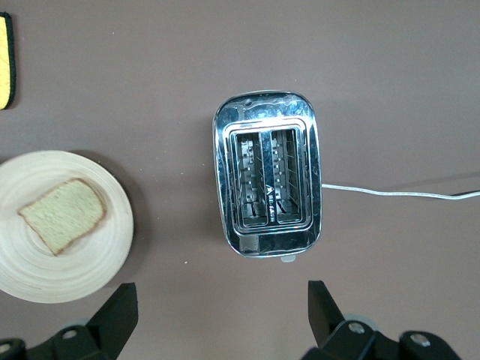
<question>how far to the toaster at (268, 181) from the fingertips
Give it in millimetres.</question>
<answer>Approximately 273 millimetres</answer>
